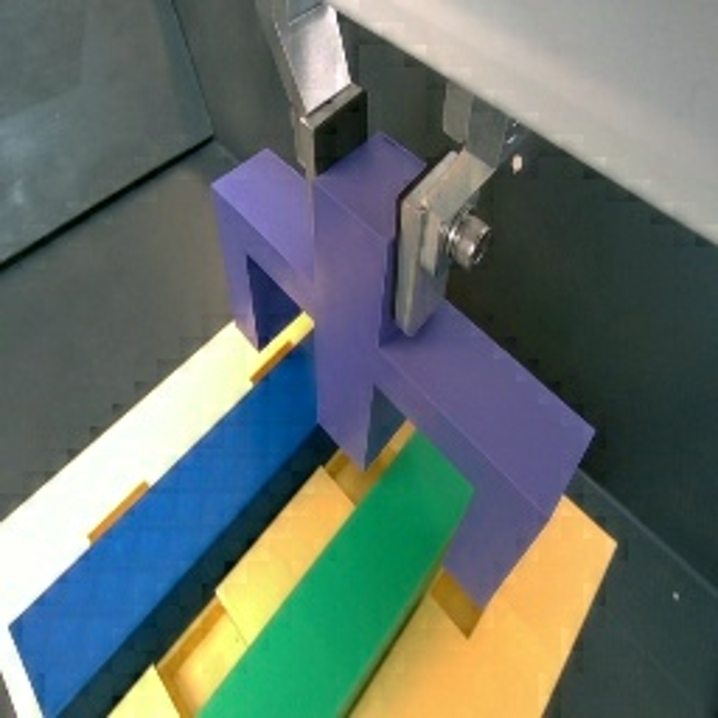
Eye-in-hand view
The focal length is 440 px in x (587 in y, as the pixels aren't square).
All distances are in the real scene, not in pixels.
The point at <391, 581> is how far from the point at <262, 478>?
7 cm
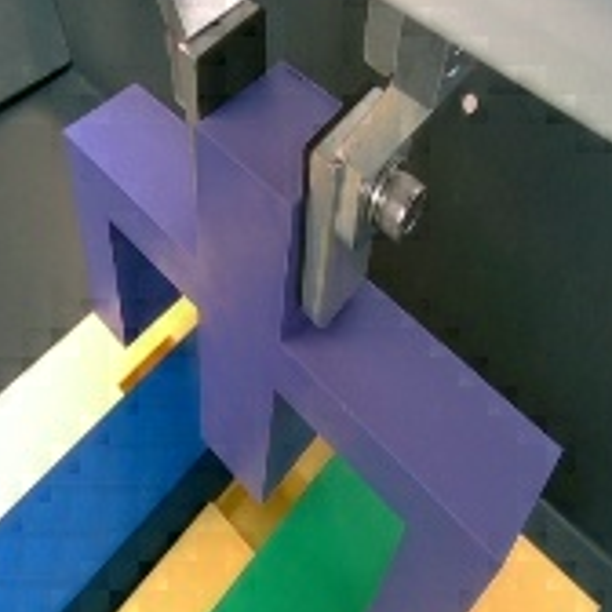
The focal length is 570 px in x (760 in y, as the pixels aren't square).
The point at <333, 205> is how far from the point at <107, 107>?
11 cm
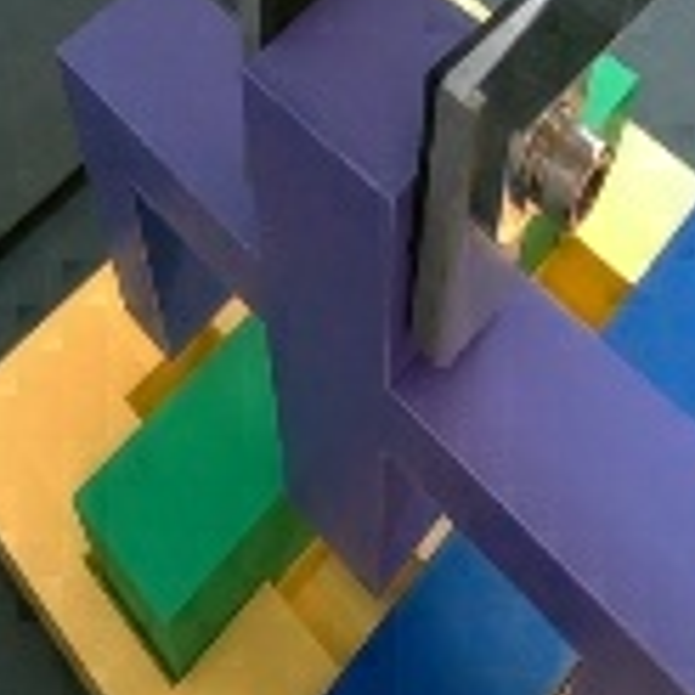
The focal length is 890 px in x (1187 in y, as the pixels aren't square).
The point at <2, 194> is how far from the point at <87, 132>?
18 cm
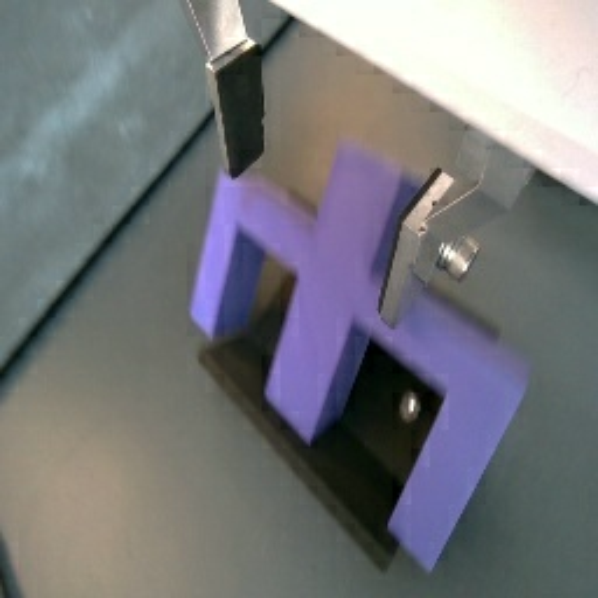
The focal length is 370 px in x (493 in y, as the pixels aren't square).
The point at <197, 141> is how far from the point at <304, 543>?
26 cm
